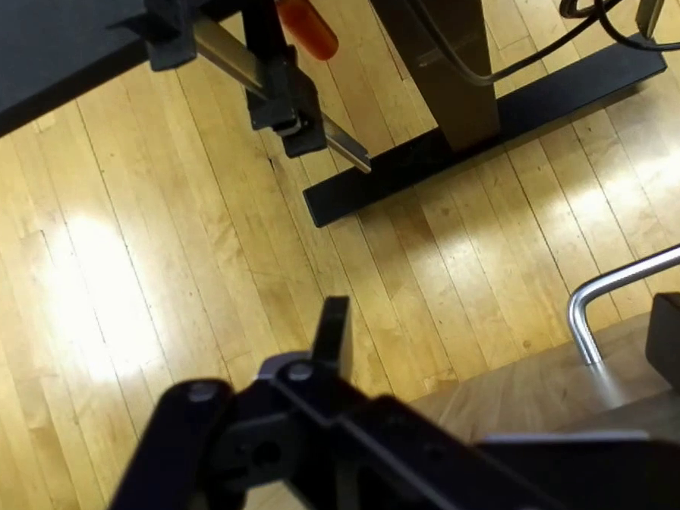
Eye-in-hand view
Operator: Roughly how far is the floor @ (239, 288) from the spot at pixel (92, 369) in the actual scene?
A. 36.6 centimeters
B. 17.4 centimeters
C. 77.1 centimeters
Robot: A
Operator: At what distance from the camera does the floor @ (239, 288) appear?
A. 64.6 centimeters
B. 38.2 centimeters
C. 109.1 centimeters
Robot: C
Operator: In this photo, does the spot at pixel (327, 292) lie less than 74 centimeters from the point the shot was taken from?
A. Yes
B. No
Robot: B
